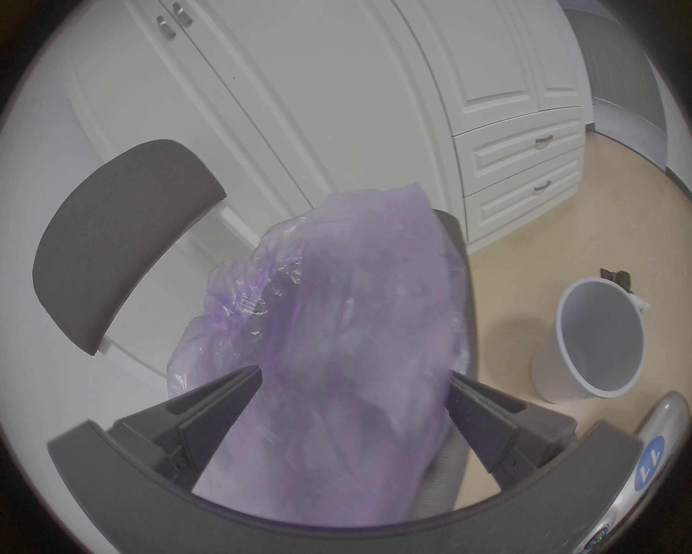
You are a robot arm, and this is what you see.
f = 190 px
Prompt: Compute the depth of the spot at (492, 180) in camera coordinates.
A) 17.2 inches
B) 26.6 inches
Response: A

Prompt: Compute the depth of the spot at (273, 136) in camera coordinates.
A) 94.9 inches
B) 48.4 inches
C) 24.7 inches
D) 12.6 inches
Response: D

Prompt: Compute the depth of the spot at (511, 254) in camera coordinates.
A) 33.2 inches
B) 21.6 inches
Response: B

Prompt: Compute the depth of the spot at (278, 211) in camera coordinates.
A) 17.1 inches
B) 8.0 inches
C) 36.9 inches
Response: A

Prompt: Compute the depth of the spot at (445, 122) in camera coordinates.
A) 9.3 inches
B) 13.0 inches
Response: B

Prompt: Compute the depth of the spot at (212, 161) in camera coordinates.
A) 23.0 inches
B) 6.9 inches
C) 3.8 inches
D) 12.6 inches
Response: D

Prompt: depth of the spot at (448, 155)
A) 7.5 inches
B) 15.2 inches
Response: B

